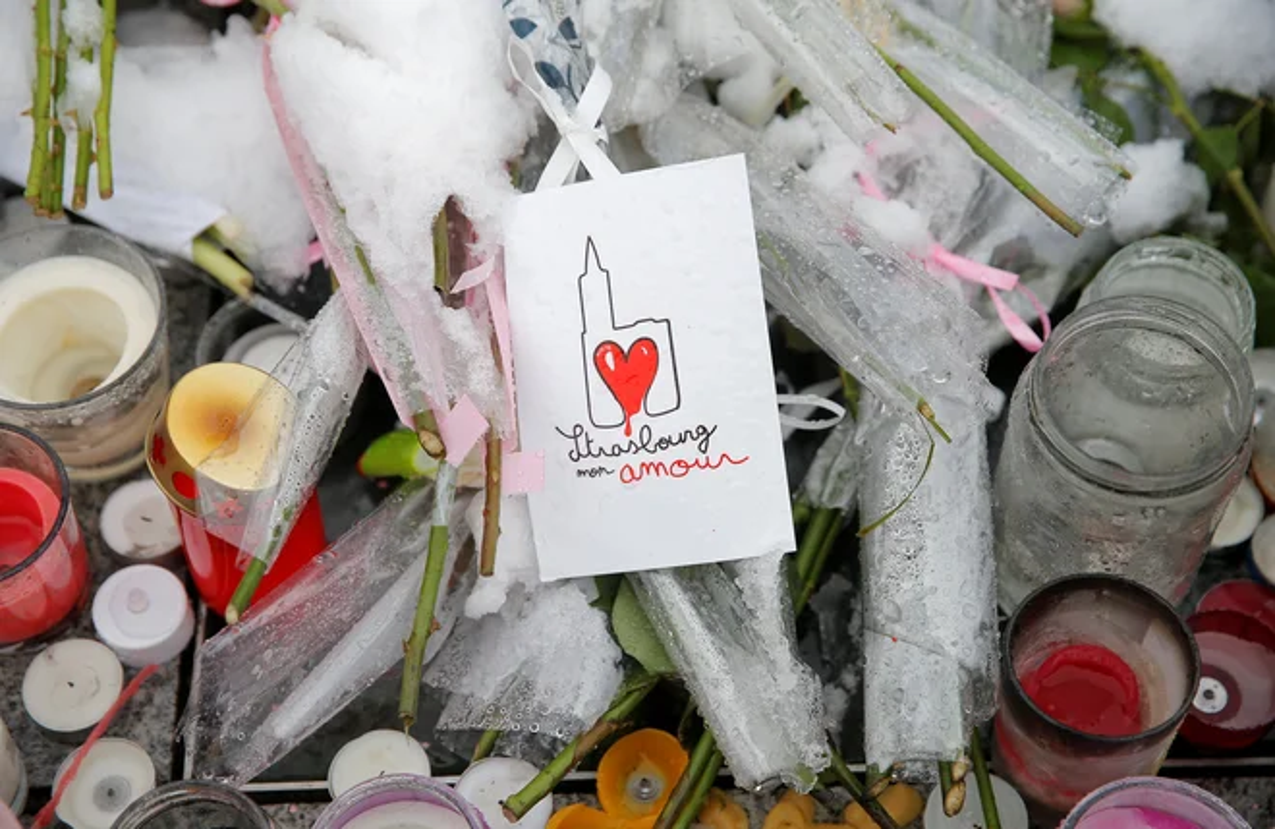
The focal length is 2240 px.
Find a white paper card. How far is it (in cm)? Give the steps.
Pixel: (648, 371)
Edge pixels: (628, 174), (667, 565)
Span in pixels = sqrt((667 - 628)^2 + (565 - 174)^2) = 393 px
True span ≈ 14.4 cm
Depth = focal length * true span / span in pixels = 2240 * 14.4 / 393 = 82.1 cm
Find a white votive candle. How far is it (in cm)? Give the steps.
Pixel: (375, 760)
Edge pixels: (329, 771), (424, 748)
Span in pixels = sqrt((424 - 329)^2 + (771 - 748)^2) = 98 px
True span ≈ 3.7 cm
Depth = focal length * true span / span in pixels = 2240 * 3.7 / 98 = 84.6 cm
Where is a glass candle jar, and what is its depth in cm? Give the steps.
Pixel: (1121, 449)
Edge pixels: (1013, 607), (1194, 314)
Span in pixels = sqrt((1194 - 1013)^2 + (607 - 314)^2) = 344 px
True span ≈ 13.1 cm
Depth = focal length * true span / span in pixels = 2240 * 13.1 / 344 = 85.3 cm
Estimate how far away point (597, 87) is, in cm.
83.3
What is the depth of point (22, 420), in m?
0.87
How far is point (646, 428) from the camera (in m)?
0.82
